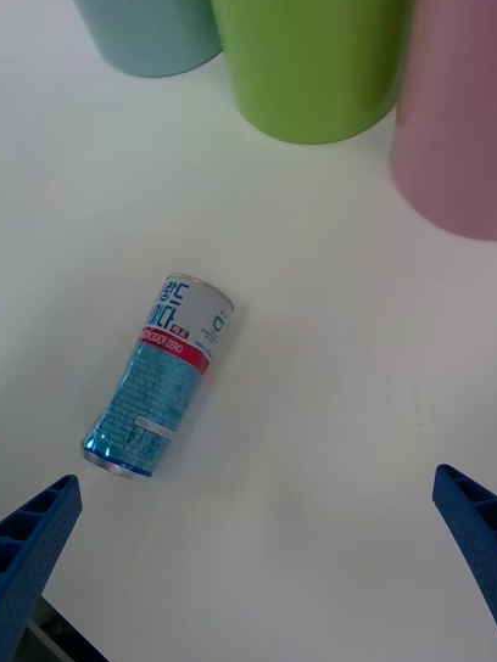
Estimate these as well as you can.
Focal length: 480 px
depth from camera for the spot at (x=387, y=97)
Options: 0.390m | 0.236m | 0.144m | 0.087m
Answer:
0.390m
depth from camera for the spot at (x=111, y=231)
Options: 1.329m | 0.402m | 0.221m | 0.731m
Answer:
0.402m
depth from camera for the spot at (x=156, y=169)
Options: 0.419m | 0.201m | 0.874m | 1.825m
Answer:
0.419m
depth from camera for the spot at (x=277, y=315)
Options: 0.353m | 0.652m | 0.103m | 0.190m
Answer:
0.353m
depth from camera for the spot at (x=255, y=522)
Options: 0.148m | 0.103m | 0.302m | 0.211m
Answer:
0.302m
